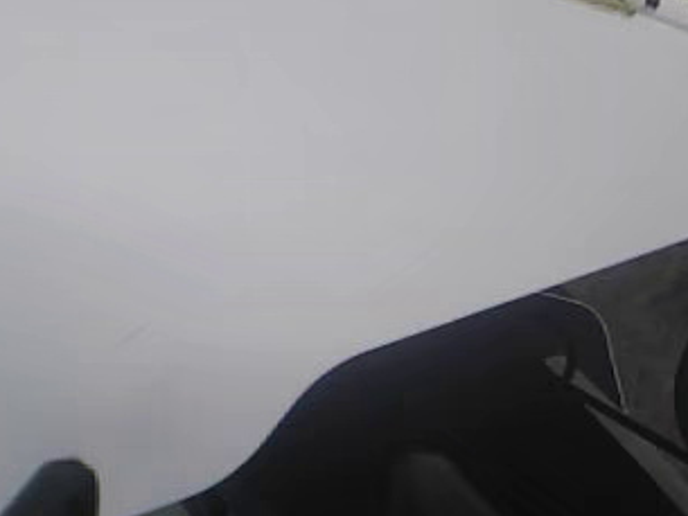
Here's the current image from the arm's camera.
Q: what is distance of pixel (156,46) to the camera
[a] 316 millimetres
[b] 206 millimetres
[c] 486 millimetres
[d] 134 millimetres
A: a
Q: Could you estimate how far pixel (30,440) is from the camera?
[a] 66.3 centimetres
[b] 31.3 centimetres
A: b
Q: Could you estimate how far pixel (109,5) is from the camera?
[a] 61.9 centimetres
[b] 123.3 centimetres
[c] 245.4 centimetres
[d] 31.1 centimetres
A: d
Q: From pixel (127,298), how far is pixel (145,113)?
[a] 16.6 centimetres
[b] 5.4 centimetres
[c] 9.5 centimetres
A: b
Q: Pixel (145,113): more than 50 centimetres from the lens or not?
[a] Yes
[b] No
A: b
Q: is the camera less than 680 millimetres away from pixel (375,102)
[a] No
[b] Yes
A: b
